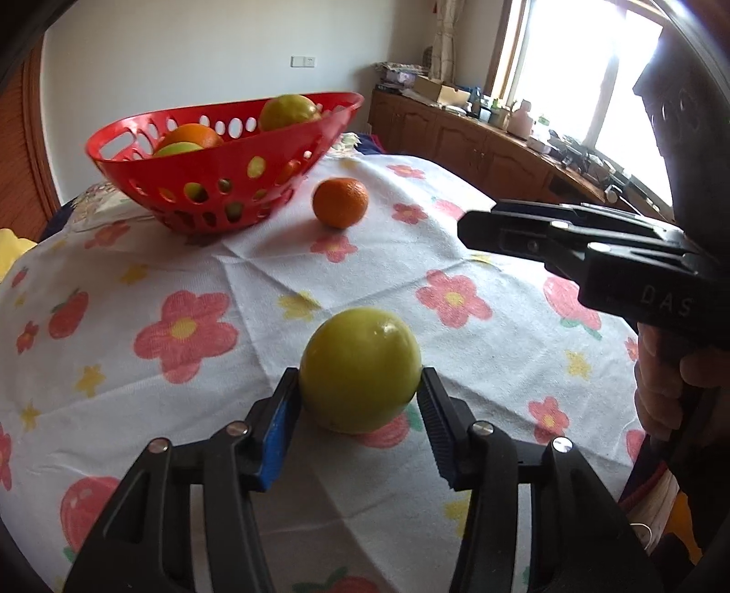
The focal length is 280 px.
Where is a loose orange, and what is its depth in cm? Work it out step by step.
Pixel: (341, 201)
Edge pixels: (311, 204), (368, 204)
Size in the image = 368 - 311 = 57 px
True size ~ 4.5 cm
Depth = focal length * true size / size in the image = 280 * 4.5 / 57 = 22.1 cm
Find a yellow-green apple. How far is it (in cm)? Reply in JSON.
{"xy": [360, 370], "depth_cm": 9.3}
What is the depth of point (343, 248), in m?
0.210
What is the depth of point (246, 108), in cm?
25.6
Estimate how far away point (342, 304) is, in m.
0.171
